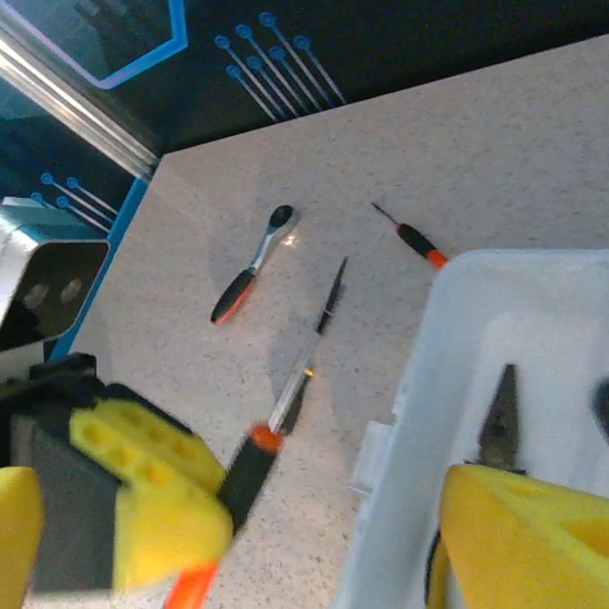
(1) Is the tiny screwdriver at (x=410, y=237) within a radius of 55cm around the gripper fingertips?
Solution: yes
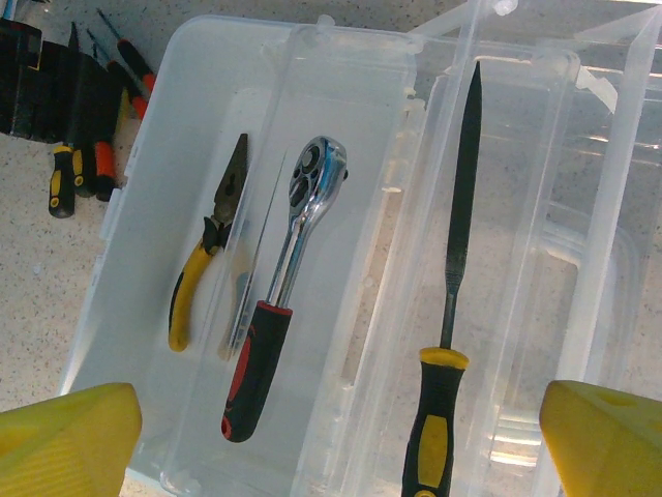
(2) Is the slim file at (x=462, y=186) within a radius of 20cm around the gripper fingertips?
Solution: yes
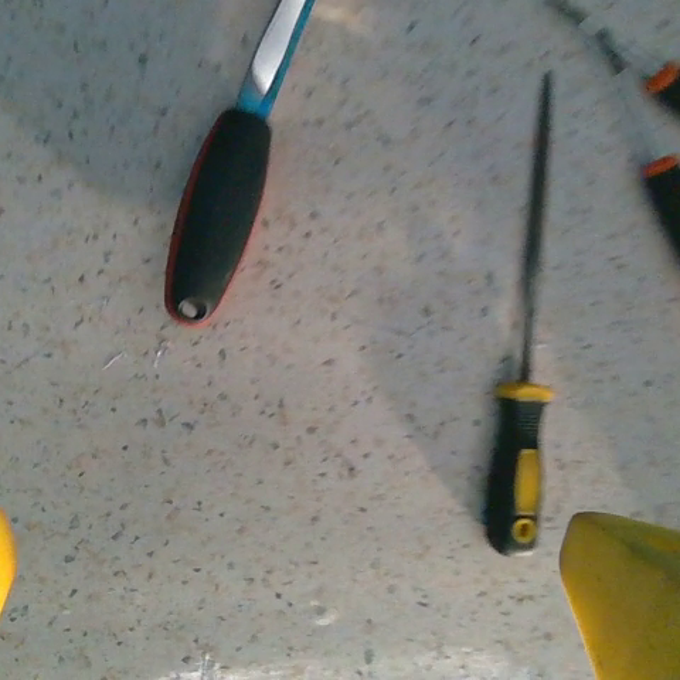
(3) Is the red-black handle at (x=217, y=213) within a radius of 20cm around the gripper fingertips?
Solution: yes
